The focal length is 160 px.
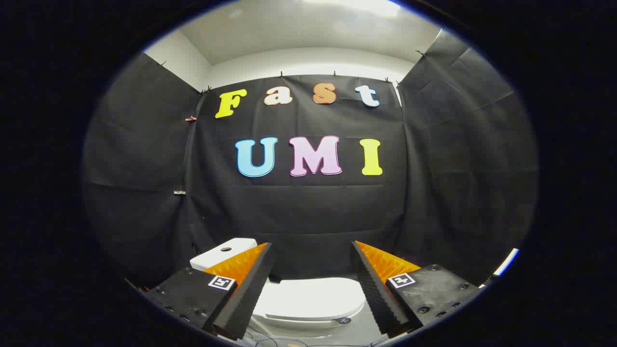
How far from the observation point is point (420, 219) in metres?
0.898

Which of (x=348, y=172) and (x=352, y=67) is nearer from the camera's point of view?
(x=348, y=172)

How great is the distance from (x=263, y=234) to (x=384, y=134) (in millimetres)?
1248

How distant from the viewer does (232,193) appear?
0.996 m

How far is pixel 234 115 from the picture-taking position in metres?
1.095

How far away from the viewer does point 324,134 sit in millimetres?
1099

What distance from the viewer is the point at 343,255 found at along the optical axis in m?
0.991

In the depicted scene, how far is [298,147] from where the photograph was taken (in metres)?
1.071

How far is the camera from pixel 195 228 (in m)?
0.945

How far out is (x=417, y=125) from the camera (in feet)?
3.279

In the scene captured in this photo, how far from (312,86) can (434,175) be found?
1.280 m

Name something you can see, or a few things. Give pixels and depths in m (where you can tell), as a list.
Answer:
- floor [351,334]
- black cloth wall [309,207]: 1.014 m
- small dark round button [225,249]: 0.519 m
- white toilet [303,317]

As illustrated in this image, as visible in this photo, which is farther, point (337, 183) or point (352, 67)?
point (352, 67)

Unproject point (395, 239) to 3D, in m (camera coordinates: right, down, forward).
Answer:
(0.648, 0.537, 1.034)

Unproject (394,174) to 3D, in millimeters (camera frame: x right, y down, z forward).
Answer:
(619, -50, 1086)

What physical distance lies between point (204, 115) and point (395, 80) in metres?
2.020

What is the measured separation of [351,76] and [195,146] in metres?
1.629
